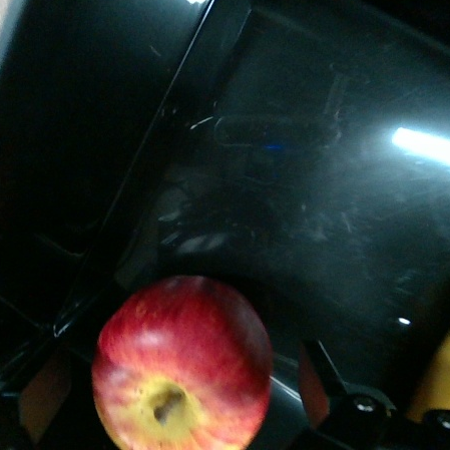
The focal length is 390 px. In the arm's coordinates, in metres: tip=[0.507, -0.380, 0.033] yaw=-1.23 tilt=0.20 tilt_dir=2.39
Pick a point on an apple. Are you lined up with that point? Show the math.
Apple: pixel (182, 362)
Spot straight below the gripper: (184, 360)
Error right in the image ≈ 0.007 m
Error up in the image ≈ 0.017 m
Image right, in the arm's axes = (cos(yaw), sin(yaw)) = (cos(-1.23), sin(-1.23)) = (0.334, -0.942)
Image up, in the arm's axes = (-sin(yaw), cos(yaw)) = (0.942, 0.334)
Move = error right · image right + error up · image up = 0.007 · (0.334, -0.942) + 0.017 · (0.942, 0.334) = (0.018, -0.001) m
New position = tip + move = (0.507, -0.380) + (0.018, -0.001) = (0.525, -0.381) m
Length of the move = √(0.018² + (-0.001)²) = 0.018 m
Lined up (within 0.02 m)? 0.018 < 0.02, so yes
